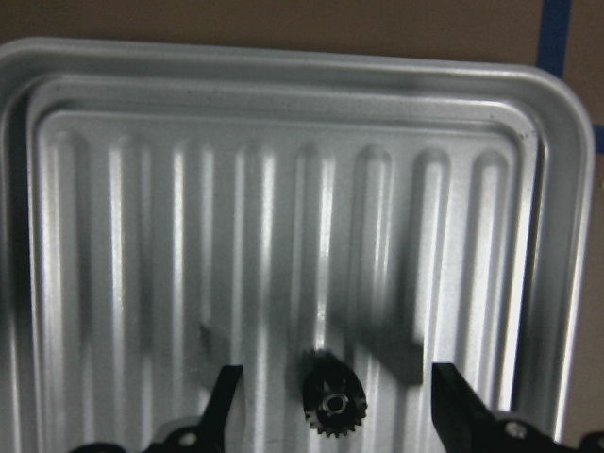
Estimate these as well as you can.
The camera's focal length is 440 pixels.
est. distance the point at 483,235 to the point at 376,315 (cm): 4.7
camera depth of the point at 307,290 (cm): 15.3
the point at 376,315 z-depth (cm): 15.5
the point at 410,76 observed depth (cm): 13.8
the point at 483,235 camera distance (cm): 15.4
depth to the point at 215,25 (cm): 14.2
